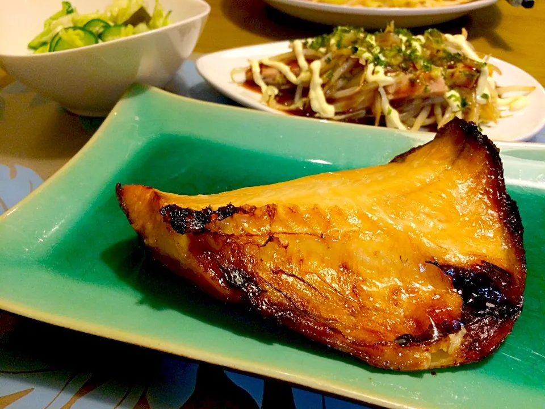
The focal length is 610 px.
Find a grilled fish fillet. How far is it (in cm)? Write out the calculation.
Location: (360, 252)
Opposite edges: (130, 224), (525, 266)
Span in pixels = √((525 - 130)² + (266 - 224)²) = 397 px
Actual span ≈ 16.5 cm
Distance = focal length × actual span / span in pixels = 610 × 16.5 / 397 = 25.4 cm
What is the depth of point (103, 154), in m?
0.31
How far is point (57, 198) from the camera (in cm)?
28.8
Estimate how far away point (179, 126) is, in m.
0.34
